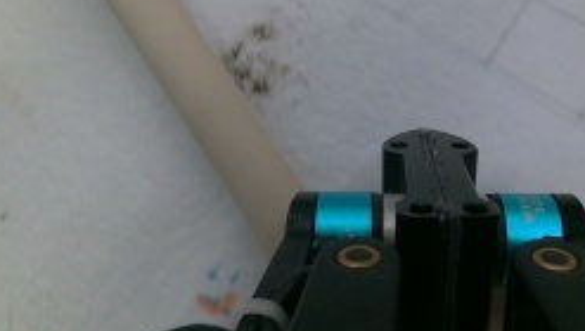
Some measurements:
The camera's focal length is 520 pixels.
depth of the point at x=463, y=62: 11.5 cm
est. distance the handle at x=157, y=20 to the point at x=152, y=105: 2.1 cm
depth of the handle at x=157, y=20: 12.9 cm
